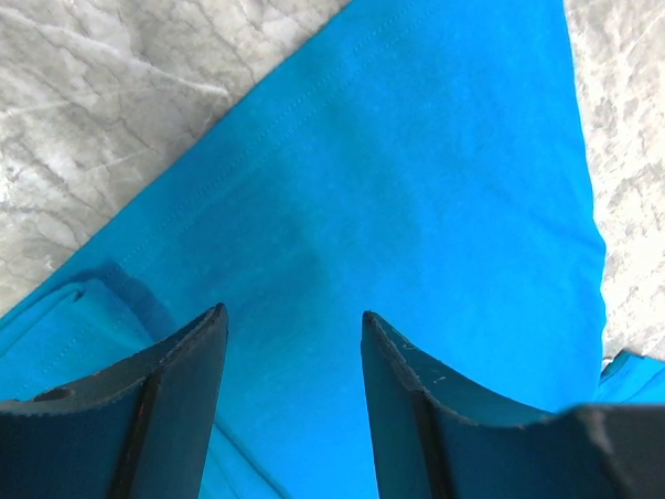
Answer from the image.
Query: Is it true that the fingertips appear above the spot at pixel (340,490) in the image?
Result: Yes.
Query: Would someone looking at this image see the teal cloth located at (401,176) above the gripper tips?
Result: Yes.
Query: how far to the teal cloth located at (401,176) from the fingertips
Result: 0.086 metres.
